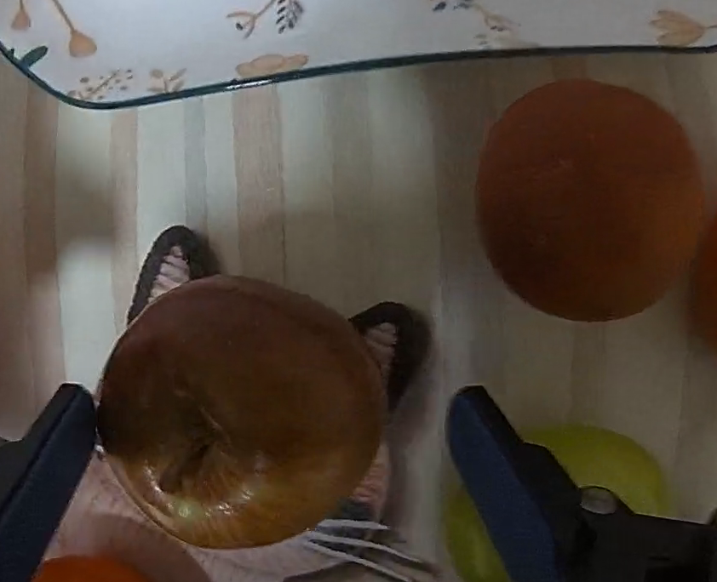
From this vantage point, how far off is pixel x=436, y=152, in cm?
Depth: 14.2 centimeters.
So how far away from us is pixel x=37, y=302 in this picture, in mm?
158 millimeters, roughly.
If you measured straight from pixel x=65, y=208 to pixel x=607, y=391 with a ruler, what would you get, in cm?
The distance is about 18.1 centimeters.
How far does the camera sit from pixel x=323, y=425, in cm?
I'd estimate 9.7 centimeters.
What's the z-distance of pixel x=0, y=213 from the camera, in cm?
Roughly 15.8 centimeters.
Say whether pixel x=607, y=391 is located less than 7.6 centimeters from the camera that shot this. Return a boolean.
false
